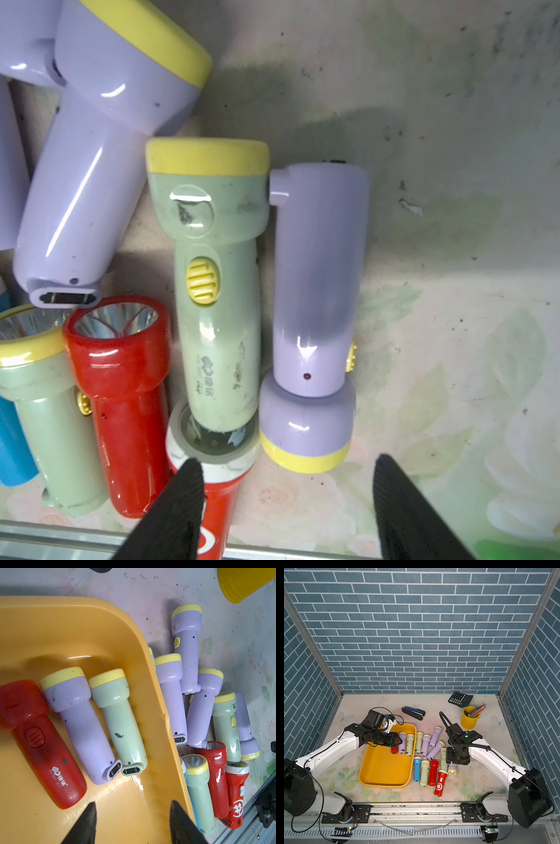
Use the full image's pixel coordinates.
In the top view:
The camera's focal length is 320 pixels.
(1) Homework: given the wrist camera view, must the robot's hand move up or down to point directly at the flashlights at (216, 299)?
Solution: up
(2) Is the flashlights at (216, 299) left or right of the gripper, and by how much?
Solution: 27 millimeters left
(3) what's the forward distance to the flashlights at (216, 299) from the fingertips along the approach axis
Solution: 49 millimeters
